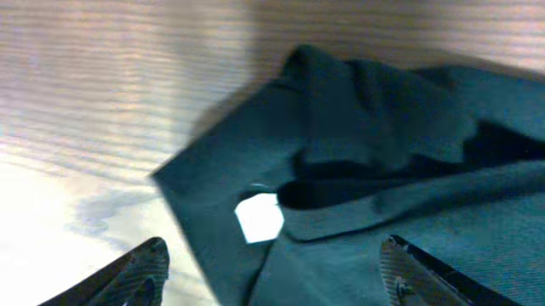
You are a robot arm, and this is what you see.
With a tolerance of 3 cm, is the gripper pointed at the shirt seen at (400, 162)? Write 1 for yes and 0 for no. 0
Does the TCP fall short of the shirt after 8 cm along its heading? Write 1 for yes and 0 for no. 0
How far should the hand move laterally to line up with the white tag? Left: 0.8 cm.
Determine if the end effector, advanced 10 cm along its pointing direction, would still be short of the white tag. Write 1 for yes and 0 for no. 0
